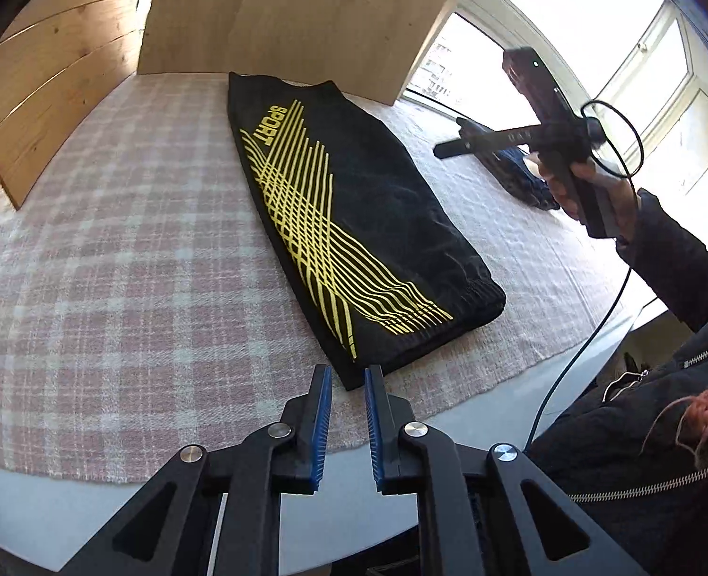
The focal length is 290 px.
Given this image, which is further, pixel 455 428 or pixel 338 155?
pixel 338 155

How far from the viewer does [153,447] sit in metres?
0.113

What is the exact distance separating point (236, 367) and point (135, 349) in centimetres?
6.6

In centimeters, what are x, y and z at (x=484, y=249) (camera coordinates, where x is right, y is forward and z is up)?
(17.2, 35.8, 5.2)

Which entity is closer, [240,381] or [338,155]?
[240,381]

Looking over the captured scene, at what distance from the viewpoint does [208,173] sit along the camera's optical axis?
0.771 feet

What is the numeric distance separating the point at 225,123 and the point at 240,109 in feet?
0.119

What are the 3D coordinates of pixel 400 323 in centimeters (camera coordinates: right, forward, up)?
(3.5, 21.6, -2.6)

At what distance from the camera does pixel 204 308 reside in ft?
0.561

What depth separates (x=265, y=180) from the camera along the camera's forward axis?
0.814 ft

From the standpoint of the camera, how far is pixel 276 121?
31.7 centimetres

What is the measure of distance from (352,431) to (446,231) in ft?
0.728

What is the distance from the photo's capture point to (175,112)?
0.888ft

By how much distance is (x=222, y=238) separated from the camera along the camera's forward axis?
20.5 cm

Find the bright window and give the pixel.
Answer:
[591,47]

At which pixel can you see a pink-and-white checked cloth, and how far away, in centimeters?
(118, 269), 15.5 centimeters

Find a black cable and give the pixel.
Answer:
(598, 328)

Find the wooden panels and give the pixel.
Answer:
(278, 23)

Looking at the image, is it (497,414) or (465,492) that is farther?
(497,414)

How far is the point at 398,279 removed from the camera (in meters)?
0.244

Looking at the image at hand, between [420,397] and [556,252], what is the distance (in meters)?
0.533

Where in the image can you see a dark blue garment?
[525,179]
